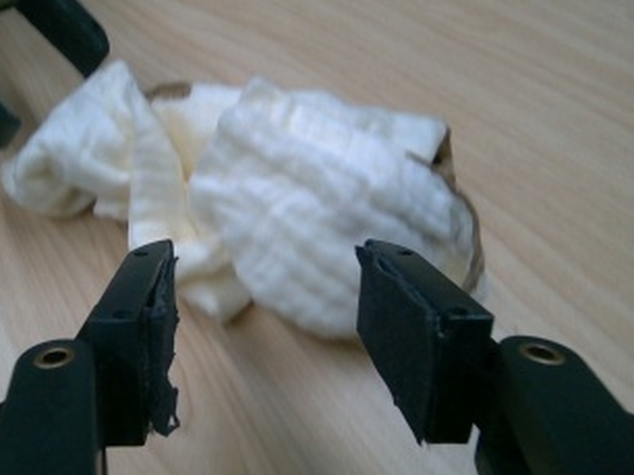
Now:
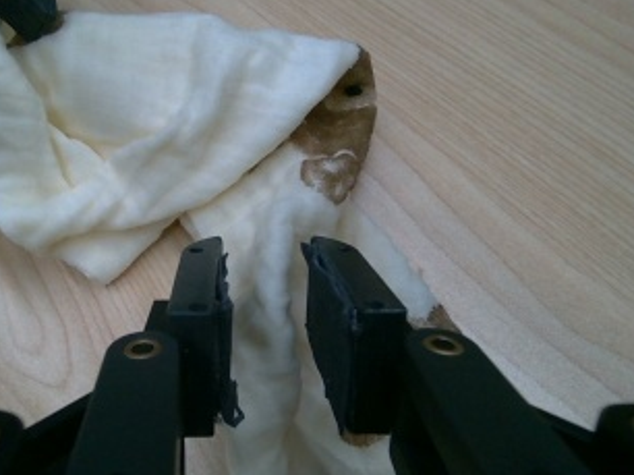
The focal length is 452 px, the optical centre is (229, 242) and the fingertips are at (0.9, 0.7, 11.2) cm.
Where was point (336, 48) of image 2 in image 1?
[431, 124]
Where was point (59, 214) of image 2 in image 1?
[192, 259]
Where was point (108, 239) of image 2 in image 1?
[232, 282]
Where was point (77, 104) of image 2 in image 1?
[208, 162]
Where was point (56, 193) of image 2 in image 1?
[186, 239]
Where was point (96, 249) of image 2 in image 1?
[220, 290]
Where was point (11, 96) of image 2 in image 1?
[157, 154]
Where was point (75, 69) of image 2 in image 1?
[207, 133]
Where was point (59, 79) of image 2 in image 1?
[190, 141]
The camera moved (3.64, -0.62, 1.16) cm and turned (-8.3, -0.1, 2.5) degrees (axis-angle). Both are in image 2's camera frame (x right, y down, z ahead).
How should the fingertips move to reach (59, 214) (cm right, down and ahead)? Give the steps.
Match in image 1: (192, 259)
Lens distortion: small
With the camera's turn undone = (192, 259) rotated by (8.3, 0.1, -2.5) degrees = (192, 195)
Disparity in x = 192 − 59 = 133 px
Pixels from centre = 192 − 229 = -37 px
Depth = (focal length × move right − pixels from centre × move ahead) / disparity = (452 × 3.64 − (-37) × 1.16) / 133 = (1645.28 − (-42.92)) / 133 = 1688.2 / 133 = 12.7 cm
Right of the camera = (x − centre x) × depth / focal length = (59 − 229) × 12.7 / 452 = -4.8 cm
Down from the camera = (y − centre y) × depth / focal length = (214 − 242) × 12.7 / 452 = -0.8 cm
From the fingertips = (right, down, depth) − fingertips = (-4.8, -0.8, 12.7) − (0.9, 0.7, 11.2) = (-5.7, -1.5, 1.5) cm
If I closed now, would that point be between the fingertips? no
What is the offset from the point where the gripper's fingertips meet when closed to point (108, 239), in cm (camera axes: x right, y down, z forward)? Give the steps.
Match in image 1: (232, 282)
Lens distortion: small
With the camera's turn undone = (232, 282) rotated by (8.3, 0.1, -2.5) degrees = (233, 216)
Disparity in x = 233 − 108 = 125 px
Pixels from centre = 233 − 229 = 4 px
Depth = (focal length × move right − pixels from centre × move ahead) / disparity = (452 × 3.64 − 4 × 1.16) / 125 = (1645.28 − 4.64) / 125 = 1640.64 / 125 = 13.1 cm
Right of the camera = (x − centre x) × depth / focal length = (108 − 229) × 13.1 / 452 = -3.5 cm
Down from the camera = (y − centre y) × depth / focal length = (239 − 242) × 13.1 / 452 = -0.1 cm
From the fingertips = (right, down, depth) − fingertips = (-3.5, -0.1, 13.1) − (0.9, 0.7, 11.2) = (-4.4, -0.8, 1.9) cm
If I closed now, would that point be between the fingertips? no
